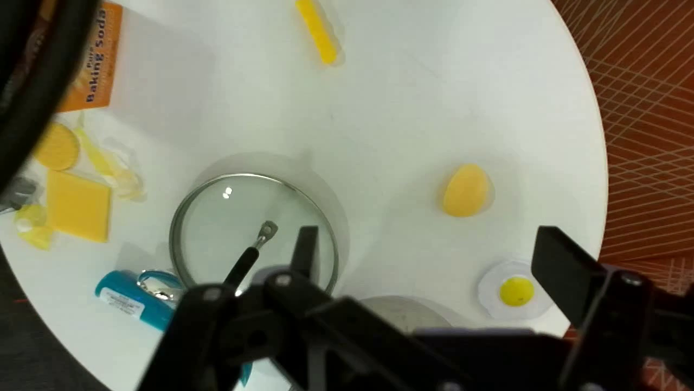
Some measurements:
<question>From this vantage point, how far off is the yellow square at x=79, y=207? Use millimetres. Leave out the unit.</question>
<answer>407</answer>
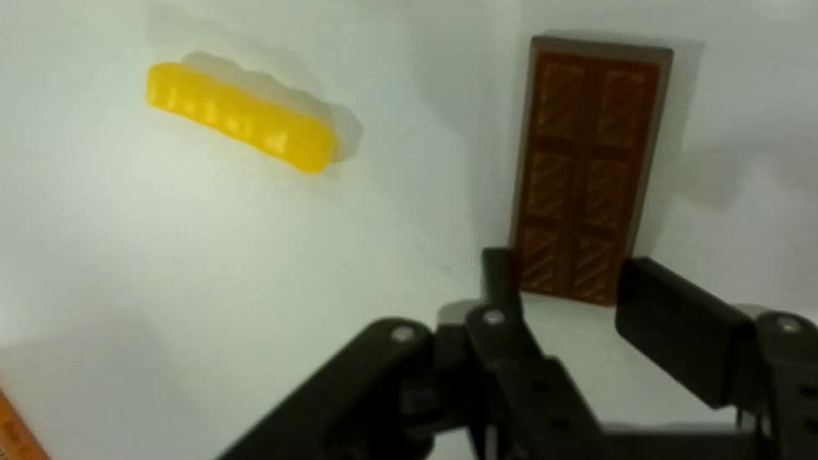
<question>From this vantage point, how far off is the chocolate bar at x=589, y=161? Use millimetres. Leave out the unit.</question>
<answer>148</answer>
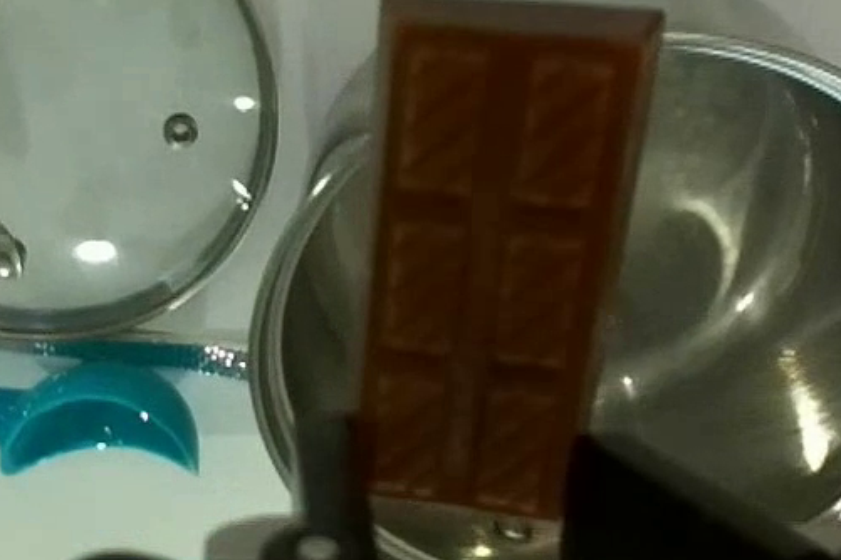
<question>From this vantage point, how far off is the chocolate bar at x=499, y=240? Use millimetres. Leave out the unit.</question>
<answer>162</answer>
